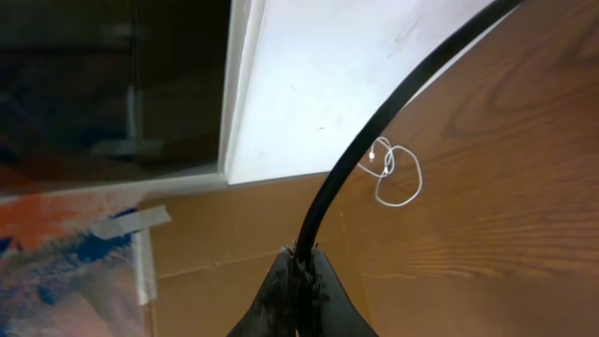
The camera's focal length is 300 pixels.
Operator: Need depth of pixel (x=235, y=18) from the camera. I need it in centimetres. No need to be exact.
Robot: 38 cm.
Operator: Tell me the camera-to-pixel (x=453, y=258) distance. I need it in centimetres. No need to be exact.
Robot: 57 cm.
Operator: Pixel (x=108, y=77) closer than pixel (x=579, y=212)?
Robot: No.
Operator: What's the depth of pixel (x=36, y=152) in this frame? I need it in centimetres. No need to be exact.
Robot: 81 cm.
